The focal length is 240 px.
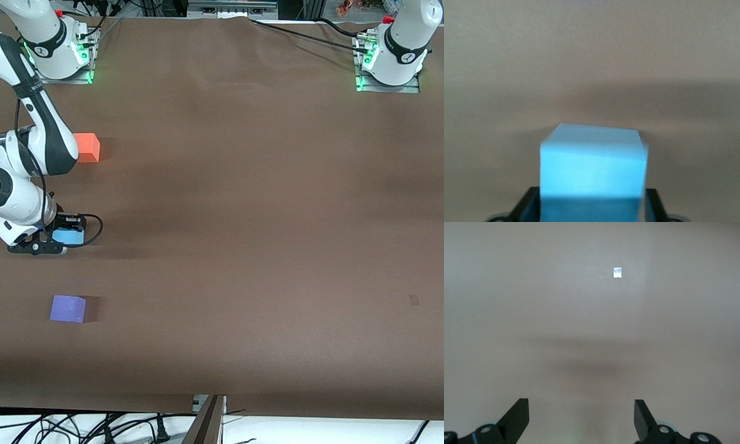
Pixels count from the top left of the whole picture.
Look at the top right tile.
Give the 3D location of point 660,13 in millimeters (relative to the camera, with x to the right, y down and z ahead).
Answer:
(49, -70, 168)

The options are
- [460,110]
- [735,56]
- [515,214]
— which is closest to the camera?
[515,214]

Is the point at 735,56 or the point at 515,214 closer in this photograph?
the point at 515,214

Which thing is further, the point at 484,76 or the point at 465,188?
the point at 465,188

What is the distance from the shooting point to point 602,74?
0.180 meters

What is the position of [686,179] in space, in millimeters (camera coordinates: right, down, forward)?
(79, 57, 194)

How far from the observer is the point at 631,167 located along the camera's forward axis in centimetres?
13.4

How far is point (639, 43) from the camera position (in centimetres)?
17.4

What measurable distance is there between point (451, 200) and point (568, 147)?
13.9 centimetres

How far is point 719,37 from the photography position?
169mm

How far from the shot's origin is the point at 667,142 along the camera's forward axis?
18.9 cm

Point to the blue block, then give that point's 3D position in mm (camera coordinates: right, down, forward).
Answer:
(592, 176), at (0, 37, 135)

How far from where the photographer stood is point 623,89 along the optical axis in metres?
0.181

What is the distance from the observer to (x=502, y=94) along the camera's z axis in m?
0.187

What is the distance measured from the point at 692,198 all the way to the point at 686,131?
0.199 ft

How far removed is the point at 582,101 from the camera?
18.5 cm

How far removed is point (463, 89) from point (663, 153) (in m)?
0.163

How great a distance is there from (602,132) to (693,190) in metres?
0.097
